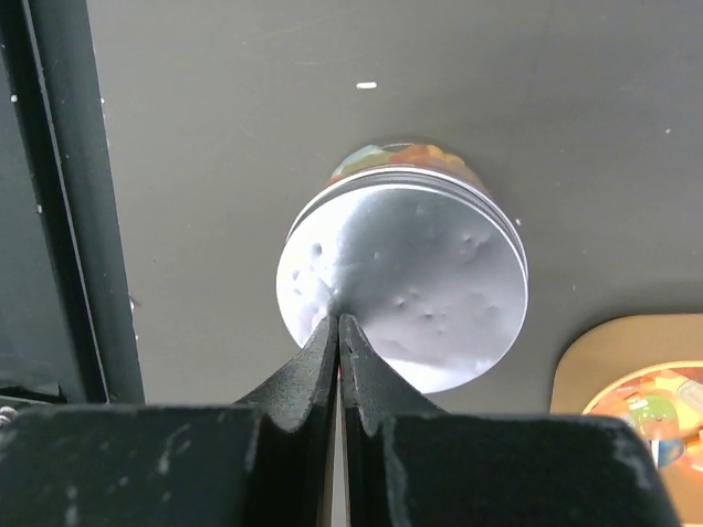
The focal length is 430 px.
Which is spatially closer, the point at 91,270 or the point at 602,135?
the point at 602,135

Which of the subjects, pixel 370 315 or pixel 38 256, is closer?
pixel 370 315

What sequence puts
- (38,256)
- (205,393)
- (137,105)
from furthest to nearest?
(205,393) > (38,256) > (137,105)

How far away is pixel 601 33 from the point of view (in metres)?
0.161

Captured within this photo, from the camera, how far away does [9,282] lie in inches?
9.40

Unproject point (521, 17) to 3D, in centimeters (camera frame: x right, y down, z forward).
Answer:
(6.3, -9.2, 16.1)

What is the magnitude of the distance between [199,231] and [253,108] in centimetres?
6.7

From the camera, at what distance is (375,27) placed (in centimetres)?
16.8

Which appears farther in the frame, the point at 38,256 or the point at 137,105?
the point at 38,256

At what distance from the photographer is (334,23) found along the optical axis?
0.169 metres

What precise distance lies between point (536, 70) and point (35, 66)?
21.7cm

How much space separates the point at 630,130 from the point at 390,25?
10.5 centimetres

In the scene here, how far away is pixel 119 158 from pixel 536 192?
0.191m

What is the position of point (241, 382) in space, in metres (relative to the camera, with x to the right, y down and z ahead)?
(-0.065, 0.071, 0.256)

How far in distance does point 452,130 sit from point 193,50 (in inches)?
4.44

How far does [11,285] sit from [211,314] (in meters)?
0.116

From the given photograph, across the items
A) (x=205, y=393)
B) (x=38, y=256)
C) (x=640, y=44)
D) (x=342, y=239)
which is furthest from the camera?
(x=205, y=393)

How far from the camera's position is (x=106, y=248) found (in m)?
0.233

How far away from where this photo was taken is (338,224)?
135 millimetres

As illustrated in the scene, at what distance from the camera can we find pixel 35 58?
0.192m

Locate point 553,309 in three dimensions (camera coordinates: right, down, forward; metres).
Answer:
(0.099, 0.023, 0.213)

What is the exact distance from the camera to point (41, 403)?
27.4 centimetres

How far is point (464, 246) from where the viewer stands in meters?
0.134
